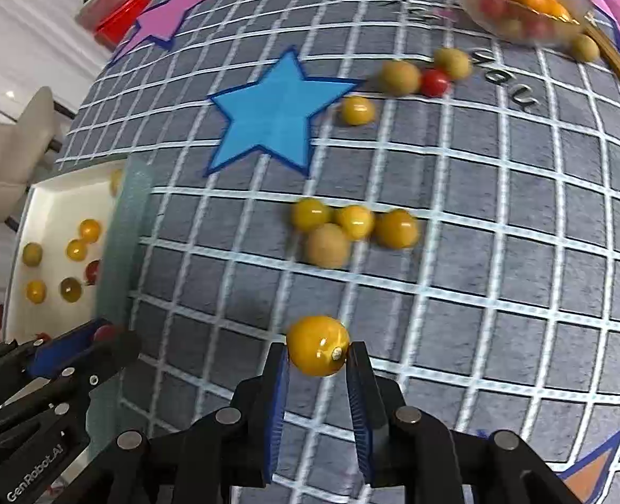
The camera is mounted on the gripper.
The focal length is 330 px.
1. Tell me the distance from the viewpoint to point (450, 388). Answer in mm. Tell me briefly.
It's about 150 mm away.
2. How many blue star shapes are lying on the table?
One
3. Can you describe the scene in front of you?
My gripper is at a small round yellow-orange fruit, possibly a tomato, above a table with a grey and white checked cloth. More small round fruits in yellow, brown and red are scattered on the cloth, along with coloured star shapes. A pale tray on the left holds several small fruits, and a clear bowl at the top right holds more.
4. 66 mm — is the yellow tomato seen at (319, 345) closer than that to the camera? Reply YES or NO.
NO.
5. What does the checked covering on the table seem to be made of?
Woven fabric
